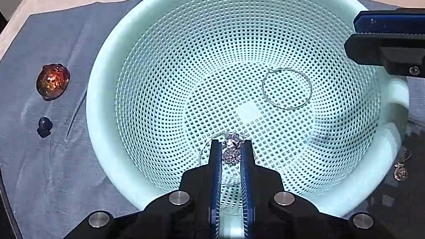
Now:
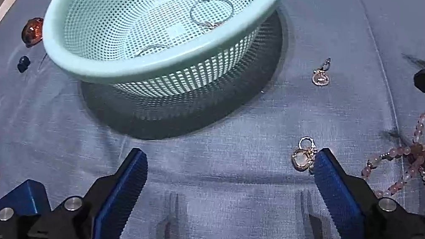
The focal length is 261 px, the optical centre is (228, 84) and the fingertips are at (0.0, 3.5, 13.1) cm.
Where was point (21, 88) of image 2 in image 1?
[47, 161]
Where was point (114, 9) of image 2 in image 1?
[164, 74]
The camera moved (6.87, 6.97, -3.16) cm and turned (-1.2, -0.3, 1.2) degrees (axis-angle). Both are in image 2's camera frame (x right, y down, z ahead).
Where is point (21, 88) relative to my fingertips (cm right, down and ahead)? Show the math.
In image 1: (47, 161)
Lens distortion: too large to triangulate
Depth by eye ≈ 23.5 cm
Right of the camera ≈ -24.5 cm
Down from the camera ≈ 0.5 cm
From the fingertips = (right, down, depth) − fingertips = (-24.5, 0.5, 23.5) − (0.0, 3.5, 13.1) = (-24.5, -3.0, 10.4) cm
If I closed now, would that point be between the fingertips? no
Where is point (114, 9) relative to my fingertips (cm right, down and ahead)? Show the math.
In image 1: (164, 74)
Lens distortion: too large to triangulate
Depth by eye ≈ 25.2 cm
Right of the camera ≈ -12.3 cm
Down from the camera ≈ -8.0 cm
From the fingertips = (right, down, depth) − fingertips = (-12.3, -8.0, 25.2) − (0.0, 3.5, 13.1) = (-12.3, -11.5, 12.1) cm
If I closed now, would that point be between the fingertips? no
